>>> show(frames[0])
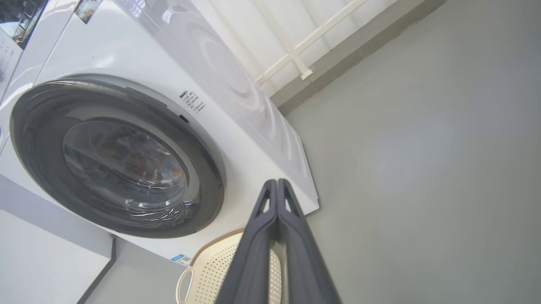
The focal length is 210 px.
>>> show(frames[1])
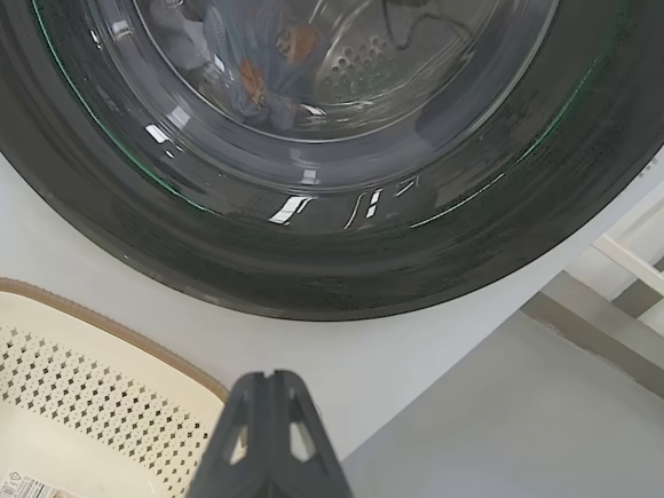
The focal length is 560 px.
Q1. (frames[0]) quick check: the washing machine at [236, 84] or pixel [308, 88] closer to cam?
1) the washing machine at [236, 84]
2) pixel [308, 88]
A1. 1

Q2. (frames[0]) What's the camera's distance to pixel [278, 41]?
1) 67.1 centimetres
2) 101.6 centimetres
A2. 2

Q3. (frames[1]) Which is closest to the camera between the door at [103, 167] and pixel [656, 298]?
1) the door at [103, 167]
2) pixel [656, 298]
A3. 1

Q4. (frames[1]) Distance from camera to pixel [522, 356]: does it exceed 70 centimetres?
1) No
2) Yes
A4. 2

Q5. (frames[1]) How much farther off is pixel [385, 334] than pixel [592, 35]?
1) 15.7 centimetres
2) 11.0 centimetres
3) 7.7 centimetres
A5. 1

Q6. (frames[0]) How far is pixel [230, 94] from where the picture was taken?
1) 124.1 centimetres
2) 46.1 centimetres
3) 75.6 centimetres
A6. 2

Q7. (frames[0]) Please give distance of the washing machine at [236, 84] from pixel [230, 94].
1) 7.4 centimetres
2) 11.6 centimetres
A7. 1

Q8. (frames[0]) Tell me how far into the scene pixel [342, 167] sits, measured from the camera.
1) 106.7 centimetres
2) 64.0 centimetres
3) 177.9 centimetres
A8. 2

